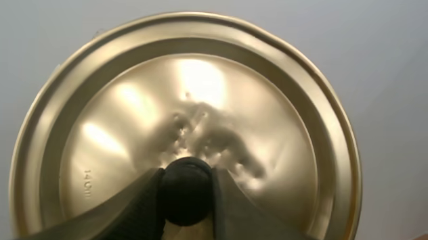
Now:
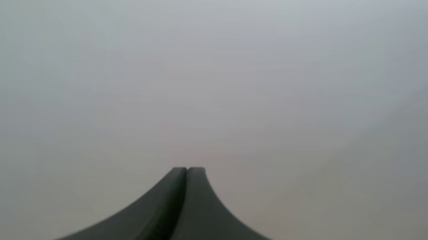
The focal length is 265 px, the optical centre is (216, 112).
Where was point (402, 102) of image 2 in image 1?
[376, 101]
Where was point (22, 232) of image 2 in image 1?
out of view
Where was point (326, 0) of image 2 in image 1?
[284, 22]
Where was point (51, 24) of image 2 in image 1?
out of view
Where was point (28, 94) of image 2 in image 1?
out of view
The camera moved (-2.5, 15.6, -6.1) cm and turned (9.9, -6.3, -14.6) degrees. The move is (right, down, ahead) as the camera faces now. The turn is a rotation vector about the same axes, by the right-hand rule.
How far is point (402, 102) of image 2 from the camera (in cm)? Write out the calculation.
Match in image 1: (376, 101)
Lens distortion: small
Without the rotation = (376, 101) rotated by (-9.9, 6.3, 14.6) degrees = (414, 197)
Disparity in y = 197 - 102 = 95 px
Pixels from centre = 197 - 112 = 85 px
Depth = (focal length * move down - pixels from centre * move ahead) / disparity = (265 * 15.6 - 85 * (-6.1)) / 95 = (4134 - (-518.5)) / 95 = 4652.5 / 95 = 49.0 cm
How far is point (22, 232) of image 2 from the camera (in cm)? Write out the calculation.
Match in image 1: out of view, so can't triangulate
Depth by eye ~ 44.9 cm
